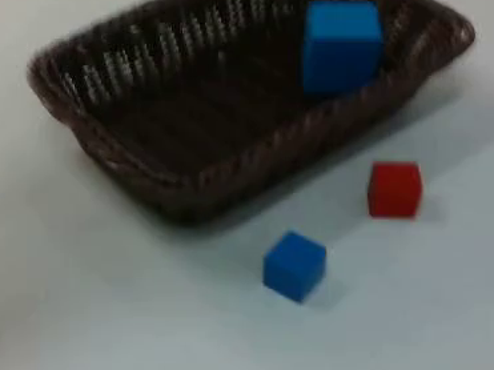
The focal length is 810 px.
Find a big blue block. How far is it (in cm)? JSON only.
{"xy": [342, 49], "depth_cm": 59.3}
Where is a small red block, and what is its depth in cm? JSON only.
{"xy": [396, 188], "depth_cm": 53.5}
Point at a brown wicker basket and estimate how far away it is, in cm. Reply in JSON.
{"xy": [179, 95], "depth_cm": 64.1}
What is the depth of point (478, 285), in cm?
50.9
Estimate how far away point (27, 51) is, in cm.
70.9
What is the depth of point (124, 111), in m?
0.627
